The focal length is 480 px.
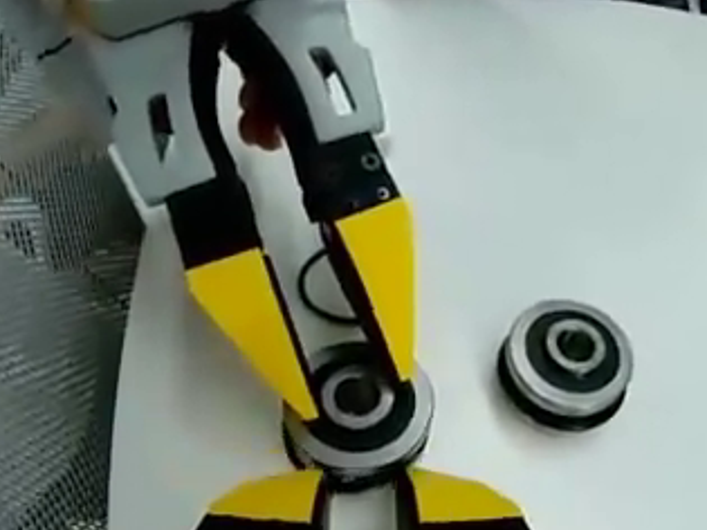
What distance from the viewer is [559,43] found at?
1.245ft

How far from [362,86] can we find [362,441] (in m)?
0.100

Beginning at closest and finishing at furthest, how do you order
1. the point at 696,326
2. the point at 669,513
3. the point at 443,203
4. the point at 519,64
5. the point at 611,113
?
the point at 669,513 → the point at 696,326 → the point at 443,203 → the point at 611,113 → the point at 519,64

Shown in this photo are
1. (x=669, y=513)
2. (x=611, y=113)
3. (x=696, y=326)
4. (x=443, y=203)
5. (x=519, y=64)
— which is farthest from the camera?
(x=519, y=64)

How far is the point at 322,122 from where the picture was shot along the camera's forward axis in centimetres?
13.0

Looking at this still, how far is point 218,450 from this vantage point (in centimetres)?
13.6

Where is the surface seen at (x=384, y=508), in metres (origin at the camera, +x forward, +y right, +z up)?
(0.122, 0.008, -0.069)

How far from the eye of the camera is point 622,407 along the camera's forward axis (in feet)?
0.447

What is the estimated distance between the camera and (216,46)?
142 millimetres

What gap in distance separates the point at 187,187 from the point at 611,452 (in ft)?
0.490

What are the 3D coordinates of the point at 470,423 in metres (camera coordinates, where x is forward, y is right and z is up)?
(0.139, 0.036, -0.050)

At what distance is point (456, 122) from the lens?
27.0cm

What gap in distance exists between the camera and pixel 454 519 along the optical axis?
0.084m

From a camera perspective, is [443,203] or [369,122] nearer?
[369,122]

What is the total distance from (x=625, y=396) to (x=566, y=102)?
223 millimetres

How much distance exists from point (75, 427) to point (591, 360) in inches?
7.11

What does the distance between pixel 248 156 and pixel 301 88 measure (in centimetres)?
12.9

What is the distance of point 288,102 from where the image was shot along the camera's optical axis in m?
0.137

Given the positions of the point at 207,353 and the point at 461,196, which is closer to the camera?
the point at 207,353

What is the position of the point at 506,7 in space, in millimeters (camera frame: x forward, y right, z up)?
(468, 175, 294)

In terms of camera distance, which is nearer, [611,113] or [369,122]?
[369,122]

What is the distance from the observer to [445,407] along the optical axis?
0.473 feet

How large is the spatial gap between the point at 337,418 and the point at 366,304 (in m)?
0.032
